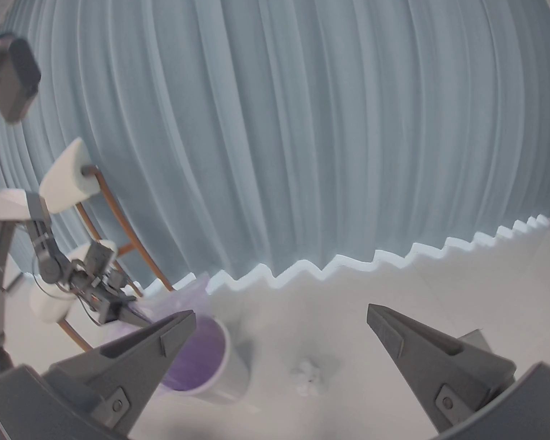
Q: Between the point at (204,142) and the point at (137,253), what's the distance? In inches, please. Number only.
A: 27.4
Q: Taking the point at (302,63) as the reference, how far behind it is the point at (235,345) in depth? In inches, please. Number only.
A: 7.2
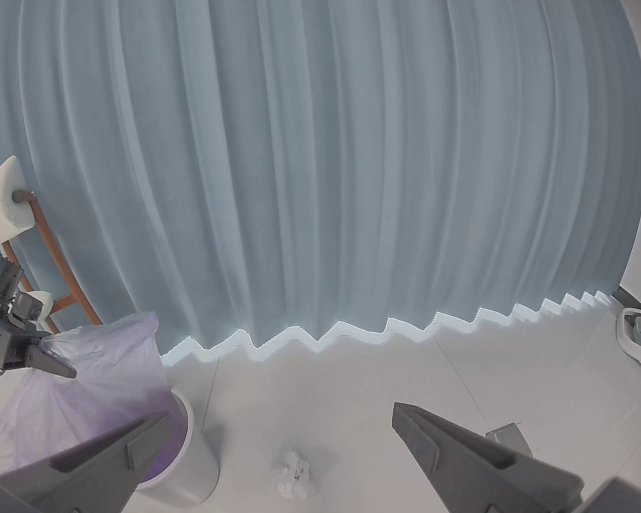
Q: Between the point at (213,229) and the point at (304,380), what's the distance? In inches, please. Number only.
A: 21.1
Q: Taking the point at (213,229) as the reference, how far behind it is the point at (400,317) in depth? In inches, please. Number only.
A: 7.2
